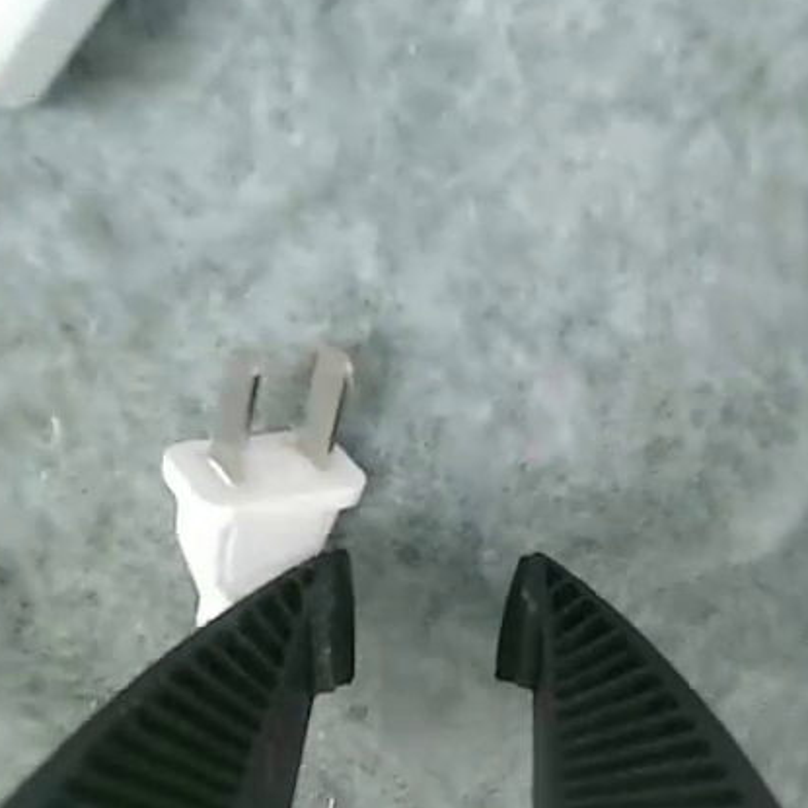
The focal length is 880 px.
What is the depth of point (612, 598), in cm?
13.5
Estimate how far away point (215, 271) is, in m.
0.11
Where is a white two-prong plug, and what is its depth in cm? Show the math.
Location: (259, 499)
Edges: (175, 496), (363, 472)
Apparent size = sqrt((363 - 175)^2 + (496 - 472)^2) = 190 px
Real size: about 2.5 cm
Depth = focal length * real size / apparent size = 880 * 2.5 / 190 = 11.6 cm
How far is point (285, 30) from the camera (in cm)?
10.5
